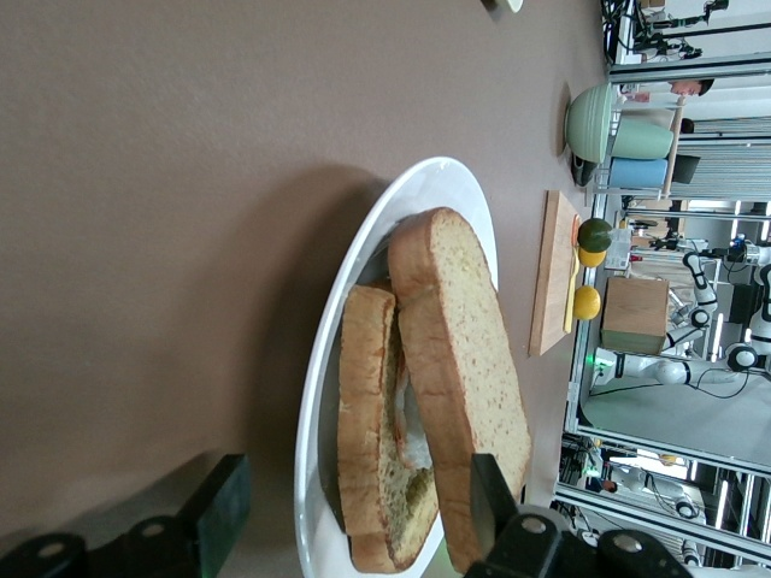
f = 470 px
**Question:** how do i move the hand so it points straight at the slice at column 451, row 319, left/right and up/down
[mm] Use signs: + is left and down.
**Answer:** [-33, -52]

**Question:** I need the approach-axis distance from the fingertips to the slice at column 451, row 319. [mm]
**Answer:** 15

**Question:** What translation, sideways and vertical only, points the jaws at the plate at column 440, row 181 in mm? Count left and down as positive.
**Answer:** [-35, -111]

